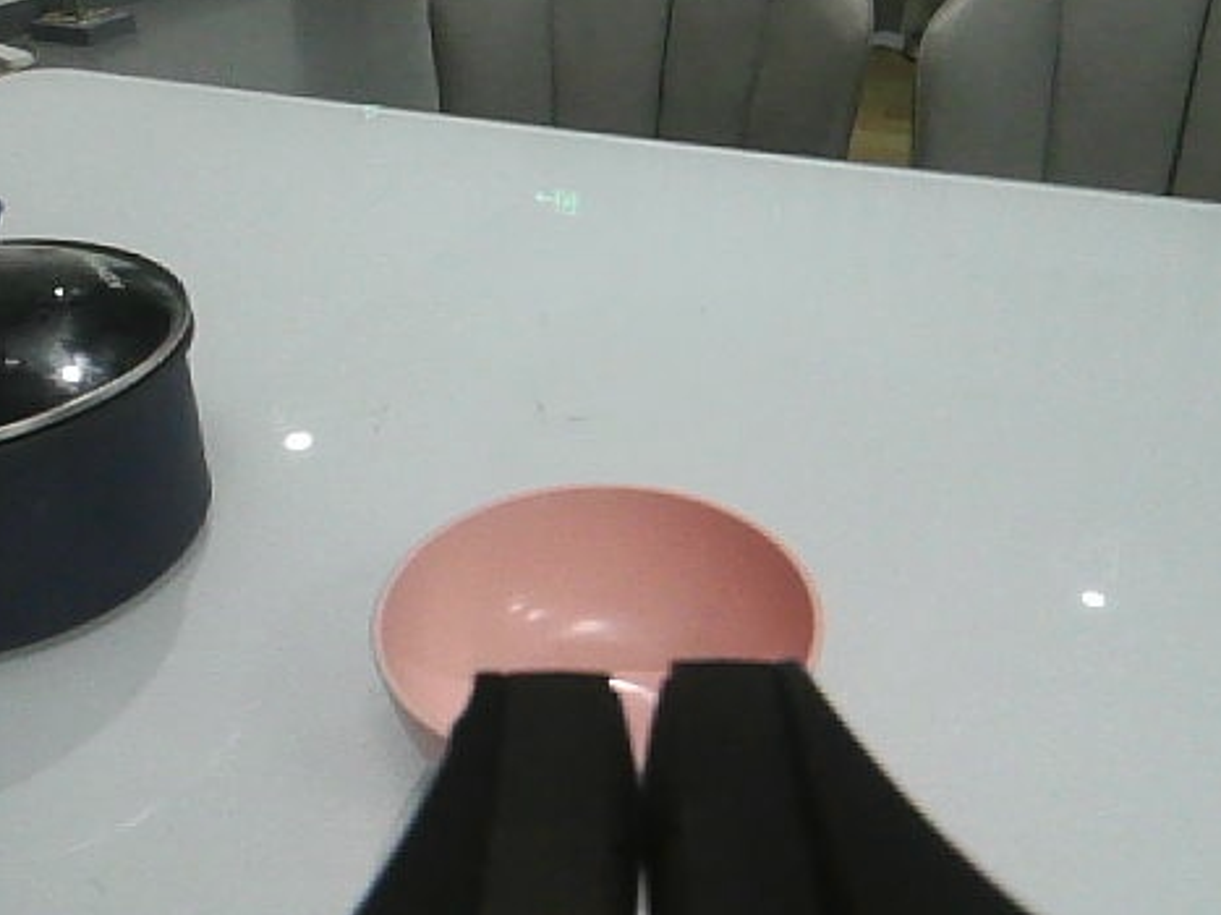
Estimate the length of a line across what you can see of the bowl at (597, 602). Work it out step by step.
True size ≈ 13.2 cm
Edges: (383, 595), (817, 645)
Apparent size = √((817 − 383)² + (645 − 595)²) = 437 px
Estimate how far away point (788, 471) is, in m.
0.555
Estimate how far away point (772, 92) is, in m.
1.301
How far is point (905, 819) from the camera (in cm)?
8.4
